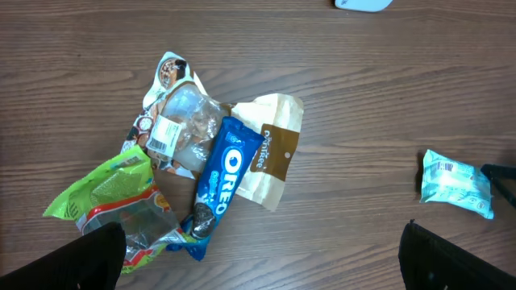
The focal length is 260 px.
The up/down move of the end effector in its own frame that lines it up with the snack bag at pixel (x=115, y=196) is 0.118 m down.
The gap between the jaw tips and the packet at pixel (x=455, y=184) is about 0.431 m.
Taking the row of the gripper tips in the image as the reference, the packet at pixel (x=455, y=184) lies above it.
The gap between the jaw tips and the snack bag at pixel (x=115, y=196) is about 0.274 m.
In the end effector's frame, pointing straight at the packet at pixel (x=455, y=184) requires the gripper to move down.
